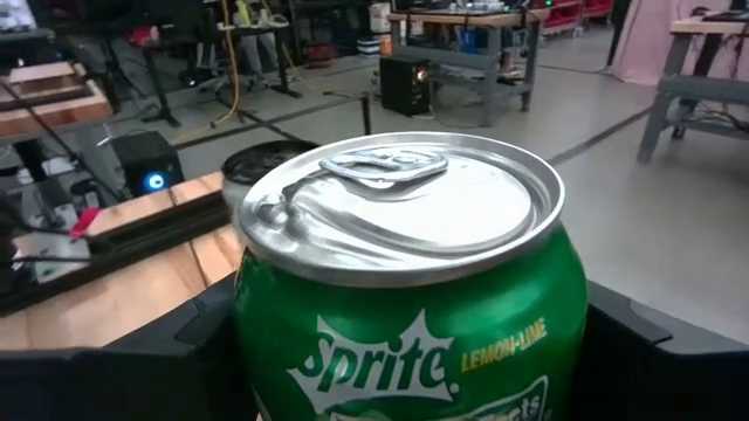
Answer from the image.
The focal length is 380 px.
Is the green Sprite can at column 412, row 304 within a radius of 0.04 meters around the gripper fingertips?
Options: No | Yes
No
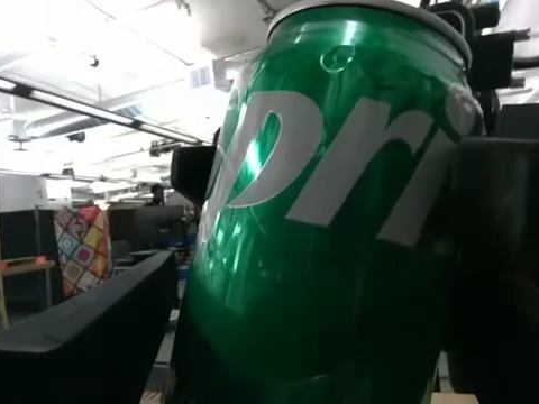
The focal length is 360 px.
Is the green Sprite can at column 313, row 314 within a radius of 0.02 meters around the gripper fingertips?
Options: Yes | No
No
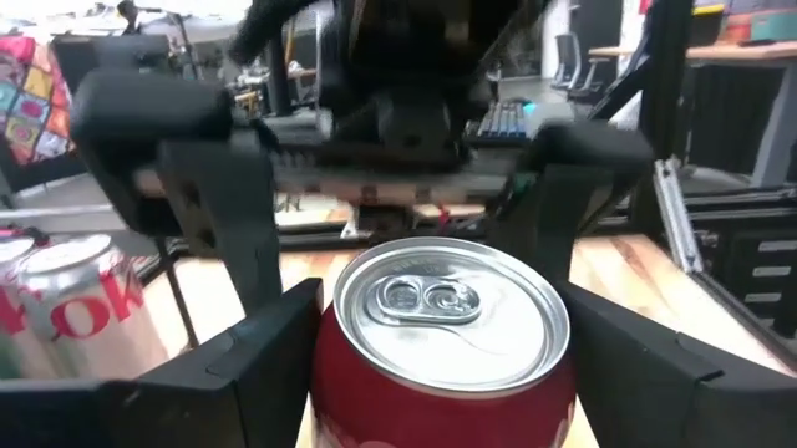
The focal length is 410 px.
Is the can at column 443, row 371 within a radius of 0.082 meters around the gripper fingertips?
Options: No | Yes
Yes
